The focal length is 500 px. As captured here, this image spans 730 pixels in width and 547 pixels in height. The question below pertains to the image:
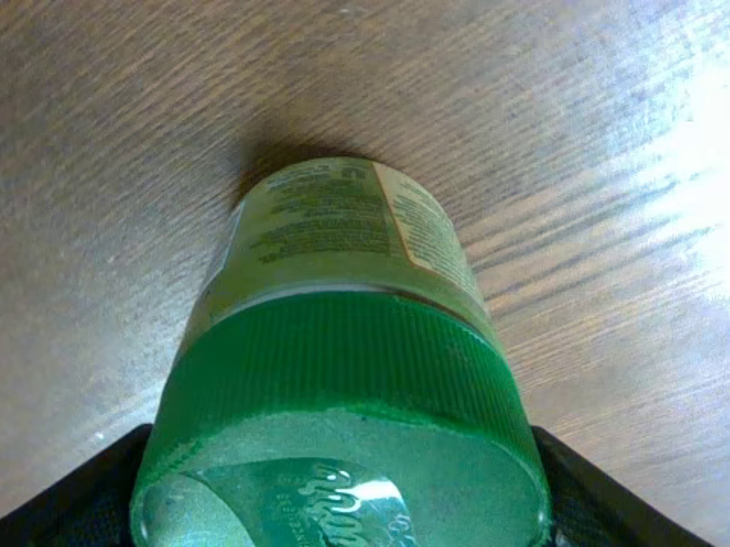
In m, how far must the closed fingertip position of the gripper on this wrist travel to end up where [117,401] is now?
0.121

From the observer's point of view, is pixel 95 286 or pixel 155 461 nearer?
pixel 155 461

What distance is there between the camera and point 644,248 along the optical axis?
150mm

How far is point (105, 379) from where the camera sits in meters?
0.172

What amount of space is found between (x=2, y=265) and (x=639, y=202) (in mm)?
187

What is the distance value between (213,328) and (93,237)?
0.279 feet

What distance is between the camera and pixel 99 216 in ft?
0.443

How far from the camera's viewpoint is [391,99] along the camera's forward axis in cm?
12.1

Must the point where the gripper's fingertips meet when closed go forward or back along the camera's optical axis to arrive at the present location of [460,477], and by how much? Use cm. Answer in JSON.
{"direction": "back", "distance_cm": 2.6}

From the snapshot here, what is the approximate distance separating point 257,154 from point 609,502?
4.14 inches

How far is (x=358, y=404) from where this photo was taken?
6.1 cm

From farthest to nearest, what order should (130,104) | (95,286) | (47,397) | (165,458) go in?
(47,397)
(95,286)
(130,104)
(165,458)

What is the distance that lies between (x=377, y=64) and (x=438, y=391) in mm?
83

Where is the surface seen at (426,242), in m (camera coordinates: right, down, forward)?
(0.012, -0.006, 0.097)

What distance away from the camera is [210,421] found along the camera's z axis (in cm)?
6.3

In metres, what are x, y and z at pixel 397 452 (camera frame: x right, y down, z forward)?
(0.004, 0.023, 0.065)

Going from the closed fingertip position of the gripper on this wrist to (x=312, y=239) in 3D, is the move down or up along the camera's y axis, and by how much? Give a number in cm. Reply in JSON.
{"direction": "up", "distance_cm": 4.1}

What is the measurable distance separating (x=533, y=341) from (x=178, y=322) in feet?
0.387

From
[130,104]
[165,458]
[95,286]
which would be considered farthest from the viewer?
[95,286]

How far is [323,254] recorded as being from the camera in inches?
3.25

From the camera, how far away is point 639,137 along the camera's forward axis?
13.1 cm

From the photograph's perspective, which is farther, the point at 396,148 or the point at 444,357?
the point at 396,148

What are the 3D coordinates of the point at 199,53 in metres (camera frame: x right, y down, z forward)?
(-0.039, -0.052, 0.113)

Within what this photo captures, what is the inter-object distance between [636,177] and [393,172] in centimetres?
6.7

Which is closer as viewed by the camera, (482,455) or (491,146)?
(482,455)

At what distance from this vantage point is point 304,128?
12.4 cm

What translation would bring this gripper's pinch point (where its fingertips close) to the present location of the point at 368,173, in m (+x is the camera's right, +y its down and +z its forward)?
(0.007, -0.058, 0.021)
